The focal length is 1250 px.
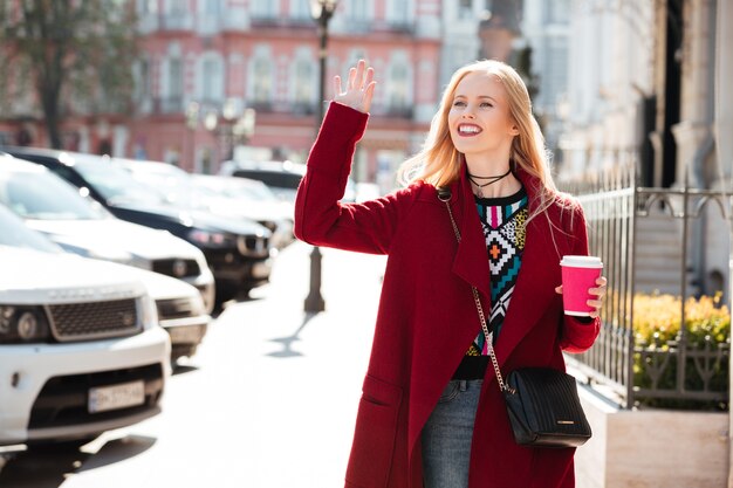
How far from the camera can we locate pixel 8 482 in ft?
21.5

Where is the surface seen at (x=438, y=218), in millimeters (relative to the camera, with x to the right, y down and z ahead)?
(209, -75, 3646)

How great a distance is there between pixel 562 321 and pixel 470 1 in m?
60.4

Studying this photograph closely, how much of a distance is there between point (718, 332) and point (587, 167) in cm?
2170

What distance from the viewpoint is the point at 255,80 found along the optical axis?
62938 mm

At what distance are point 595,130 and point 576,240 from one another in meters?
24.9

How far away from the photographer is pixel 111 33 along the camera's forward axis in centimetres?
5162

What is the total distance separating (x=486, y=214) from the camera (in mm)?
3695

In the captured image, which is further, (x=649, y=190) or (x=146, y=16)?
(x=146, y=16)

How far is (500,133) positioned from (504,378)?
731 mm

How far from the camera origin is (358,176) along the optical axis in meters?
61.8

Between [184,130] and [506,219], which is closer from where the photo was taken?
[506,219]

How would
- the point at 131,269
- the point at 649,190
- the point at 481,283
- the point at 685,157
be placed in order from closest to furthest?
the point at 481,283 → the point at 649,190 → the point at 131,269 → the point at 685,157

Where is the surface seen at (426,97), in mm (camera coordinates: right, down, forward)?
(3038, -7374, 63188)

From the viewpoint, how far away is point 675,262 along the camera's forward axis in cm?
1597

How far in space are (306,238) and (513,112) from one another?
0.72 metres

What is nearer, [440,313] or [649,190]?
[440,313]

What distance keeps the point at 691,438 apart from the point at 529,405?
286 centimetres

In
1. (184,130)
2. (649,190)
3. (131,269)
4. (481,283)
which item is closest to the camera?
(481,283)

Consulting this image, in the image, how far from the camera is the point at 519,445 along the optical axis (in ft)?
11.6

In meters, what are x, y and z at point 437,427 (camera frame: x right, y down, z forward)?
(0.20, 0.52, 3.55)

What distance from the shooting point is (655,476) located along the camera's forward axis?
602cm

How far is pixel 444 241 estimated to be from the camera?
360 cm
